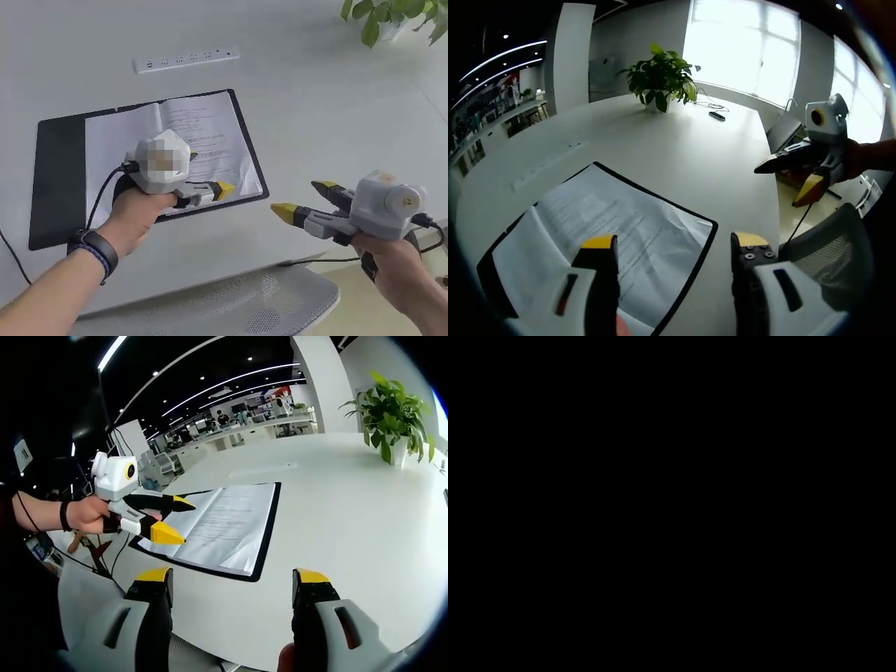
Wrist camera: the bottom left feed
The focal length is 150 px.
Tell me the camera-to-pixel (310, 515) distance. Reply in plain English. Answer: Pixel (310, 515) sits about 11.2in away.
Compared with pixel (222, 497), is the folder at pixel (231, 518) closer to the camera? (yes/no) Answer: Yes
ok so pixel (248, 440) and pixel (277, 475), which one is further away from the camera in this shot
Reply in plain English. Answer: Probably pixel (248, 440).
